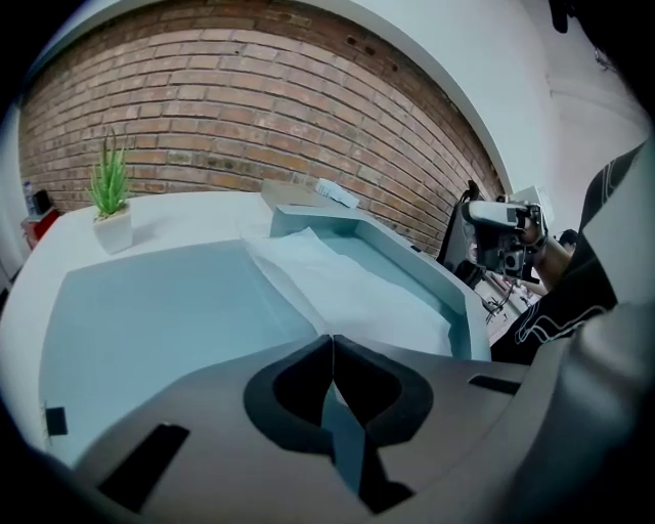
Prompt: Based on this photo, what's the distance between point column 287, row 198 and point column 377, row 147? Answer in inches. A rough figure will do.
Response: 19 inches

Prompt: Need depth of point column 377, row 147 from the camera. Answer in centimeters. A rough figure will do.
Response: 52 centimeters

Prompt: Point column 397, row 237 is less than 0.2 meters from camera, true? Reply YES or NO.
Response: NO

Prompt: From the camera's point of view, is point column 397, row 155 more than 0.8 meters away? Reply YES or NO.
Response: NO

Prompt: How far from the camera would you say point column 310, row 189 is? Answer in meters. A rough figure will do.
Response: 0.41 meters

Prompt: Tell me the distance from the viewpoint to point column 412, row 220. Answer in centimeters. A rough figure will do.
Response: 80 centimeters

